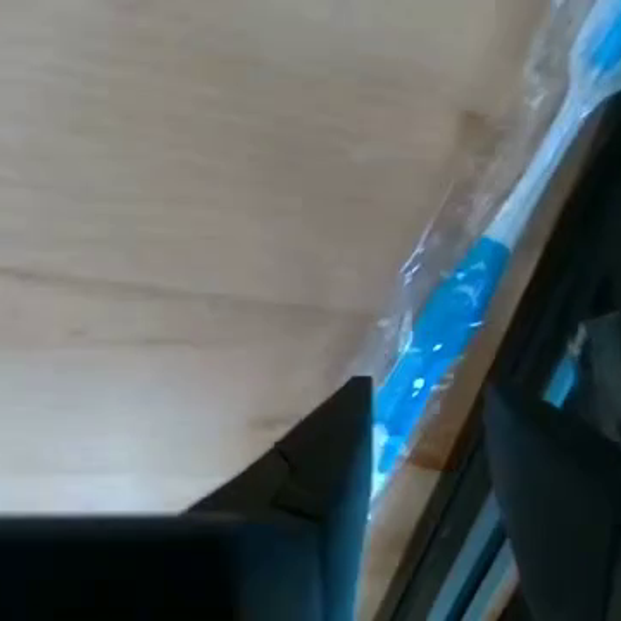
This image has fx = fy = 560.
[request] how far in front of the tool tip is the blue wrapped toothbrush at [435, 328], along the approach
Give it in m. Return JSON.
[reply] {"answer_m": 0.023}
